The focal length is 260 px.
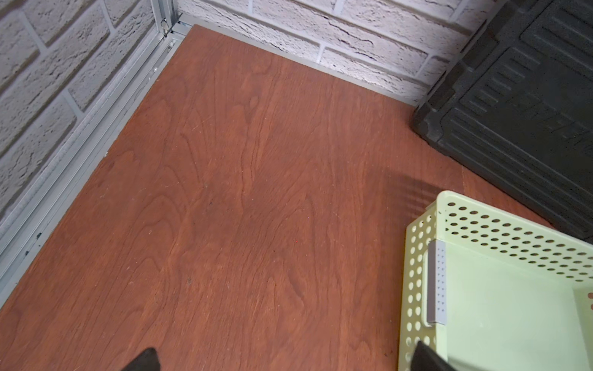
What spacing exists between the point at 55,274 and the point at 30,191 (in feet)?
0.421

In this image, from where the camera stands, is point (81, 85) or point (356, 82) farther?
point (356, 82)

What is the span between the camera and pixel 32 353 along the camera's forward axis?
0.220 metres

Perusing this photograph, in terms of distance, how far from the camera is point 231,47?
465 mm

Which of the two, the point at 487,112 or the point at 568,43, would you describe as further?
the point at 487,112

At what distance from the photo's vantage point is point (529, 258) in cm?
35.9

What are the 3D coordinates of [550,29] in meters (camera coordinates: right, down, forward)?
(0.269, -0.154, 0.293)

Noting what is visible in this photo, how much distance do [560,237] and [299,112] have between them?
1.231 ft

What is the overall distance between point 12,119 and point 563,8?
590mm

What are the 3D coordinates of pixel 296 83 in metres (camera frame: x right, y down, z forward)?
(0.000, -0.165, 0.462)

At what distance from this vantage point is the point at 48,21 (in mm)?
295

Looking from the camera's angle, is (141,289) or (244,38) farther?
(244,38)

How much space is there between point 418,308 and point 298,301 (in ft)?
0.438

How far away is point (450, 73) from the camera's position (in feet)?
1.230

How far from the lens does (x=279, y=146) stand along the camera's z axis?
1.283ft

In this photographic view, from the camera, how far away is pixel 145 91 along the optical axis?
0.417 metres

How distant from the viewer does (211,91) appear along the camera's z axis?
0.412 m
